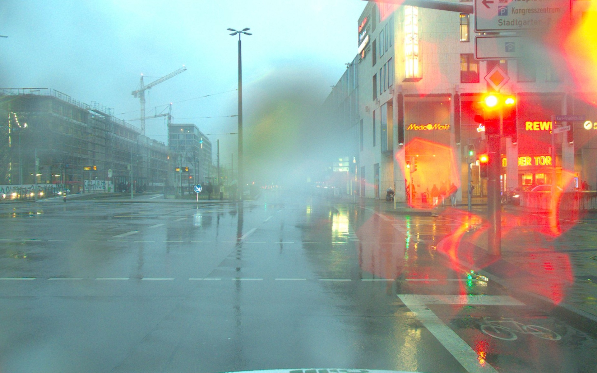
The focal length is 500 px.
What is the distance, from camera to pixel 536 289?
7158mm

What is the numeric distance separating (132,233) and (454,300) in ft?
33.7

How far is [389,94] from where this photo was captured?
47415 mm

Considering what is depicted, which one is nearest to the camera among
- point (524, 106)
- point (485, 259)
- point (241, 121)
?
point (485, 259)

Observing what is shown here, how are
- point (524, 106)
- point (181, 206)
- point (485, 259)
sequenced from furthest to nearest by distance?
point (524, 106)
point (181, 206)
point (485, 259)

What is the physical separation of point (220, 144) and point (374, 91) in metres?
21.8

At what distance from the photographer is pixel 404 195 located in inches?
1780

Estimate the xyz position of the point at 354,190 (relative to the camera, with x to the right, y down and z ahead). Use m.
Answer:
(5.80, 0.77, 56.81)

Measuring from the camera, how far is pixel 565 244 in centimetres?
1123

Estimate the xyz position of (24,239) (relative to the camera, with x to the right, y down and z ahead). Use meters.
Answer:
(-6.90, 1.32, 12.40)

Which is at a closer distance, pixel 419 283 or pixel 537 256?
pixel 419 283

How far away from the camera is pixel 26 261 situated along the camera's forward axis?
30.2ft

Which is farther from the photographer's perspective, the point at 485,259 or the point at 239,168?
the point at 239,168

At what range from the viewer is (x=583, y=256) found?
9964mm

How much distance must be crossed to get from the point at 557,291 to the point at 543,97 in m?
45.7

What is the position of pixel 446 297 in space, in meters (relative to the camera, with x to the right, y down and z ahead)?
(1.94, 1.47, 6.81)

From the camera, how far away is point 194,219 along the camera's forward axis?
3909 cm

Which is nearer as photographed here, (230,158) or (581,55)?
(581,55)

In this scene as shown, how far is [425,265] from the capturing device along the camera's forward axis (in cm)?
937

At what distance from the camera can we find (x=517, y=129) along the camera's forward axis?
45.3 meters

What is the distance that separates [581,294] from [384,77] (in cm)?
4467

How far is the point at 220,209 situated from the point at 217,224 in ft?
3.91

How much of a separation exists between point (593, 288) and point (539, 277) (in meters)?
1.05
